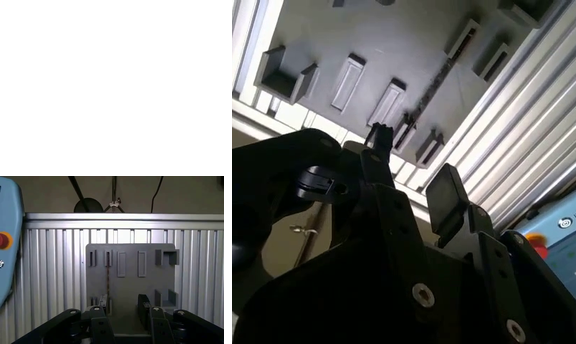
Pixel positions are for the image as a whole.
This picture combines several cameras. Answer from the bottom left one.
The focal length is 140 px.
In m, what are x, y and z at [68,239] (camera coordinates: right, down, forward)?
(-0.103, -0.050, 0.322)

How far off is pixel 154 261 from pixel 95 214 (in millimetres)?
173

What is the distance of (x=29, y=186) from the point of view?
1.06m

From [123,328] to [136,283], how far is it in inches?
4.45

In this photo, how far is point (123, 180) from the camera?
3.525 ft

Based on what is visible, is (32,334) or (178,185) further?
(178,185)

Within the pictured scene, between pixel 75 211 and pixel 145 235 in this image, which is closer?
pixel 145 235

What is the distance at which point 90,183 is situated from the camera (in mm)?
1085

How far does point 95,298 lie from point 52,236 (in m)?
0.17

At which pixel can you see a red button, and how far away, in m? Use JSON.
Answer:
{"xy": [7, 243], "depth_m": 0.274}

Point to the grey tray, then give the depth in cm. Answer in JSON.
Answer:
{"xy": [147, 284], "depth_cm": 32.1}

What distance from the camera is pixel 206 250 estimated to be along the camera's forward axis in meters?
0.33

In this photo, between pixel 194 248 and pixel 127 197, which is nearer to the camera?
pixel 194 248

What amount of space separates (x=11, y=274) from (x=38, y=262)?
0.189 feet

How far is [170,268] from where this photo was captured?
321mm

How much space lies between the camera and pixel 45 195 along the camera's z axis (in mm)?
1071

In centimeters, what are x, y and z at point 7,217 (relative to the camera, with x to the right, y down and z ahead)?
(-21.0, -8.9, 27.6)

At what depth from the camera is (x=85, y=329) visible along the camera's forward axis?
0.342ft

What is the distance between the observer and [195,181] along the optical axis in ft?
3.54
